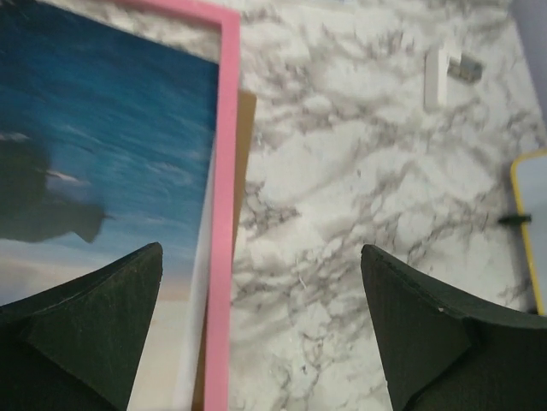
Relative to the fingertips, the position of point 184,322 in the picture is lower.
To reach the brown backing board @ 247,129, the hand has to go left.
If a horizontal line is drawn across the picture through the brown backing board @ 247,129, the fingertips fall below it.
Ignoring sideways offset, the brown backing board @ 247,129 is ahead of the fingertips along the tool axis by 23 cm.
